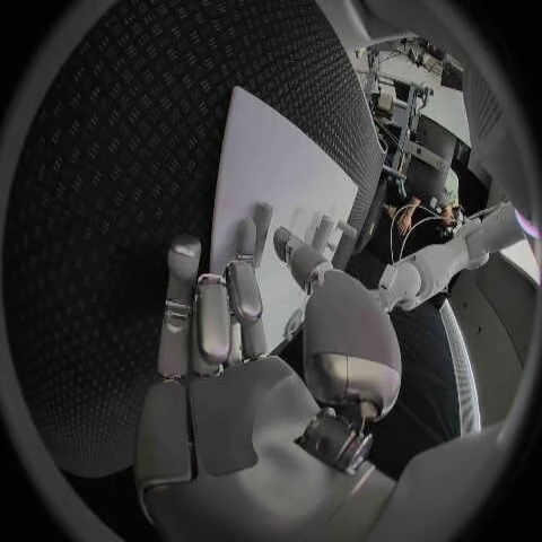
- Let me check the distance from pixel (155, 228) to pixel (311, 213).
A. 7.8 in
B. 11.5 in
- A. 7.8 in
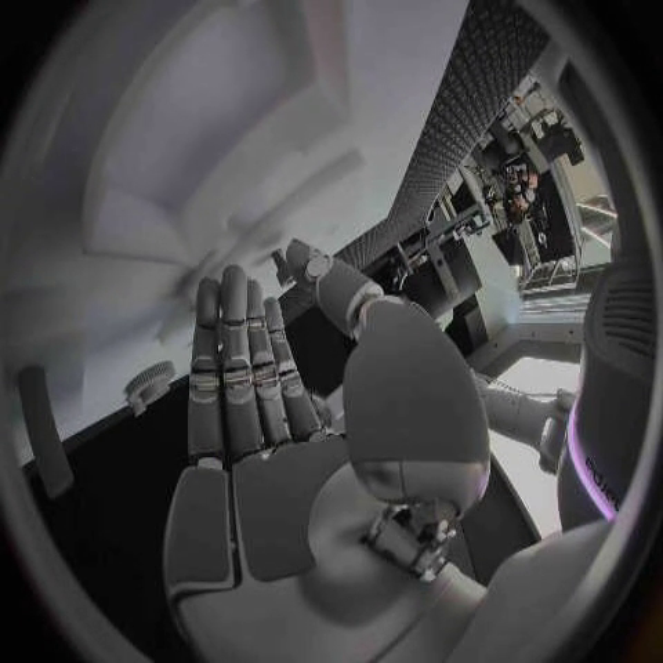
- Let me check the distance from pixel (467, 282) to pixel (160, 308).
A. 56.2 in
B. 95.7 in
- A. 56.2 in
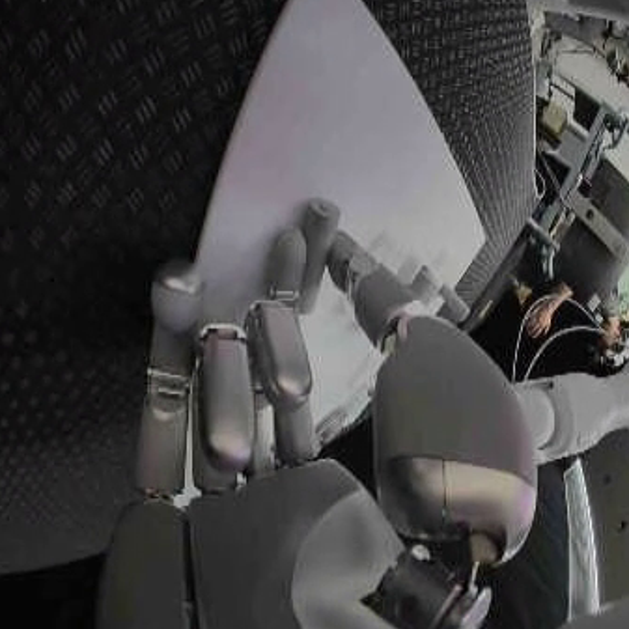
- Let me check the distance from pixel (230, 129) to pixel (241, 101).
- 0.4 in.
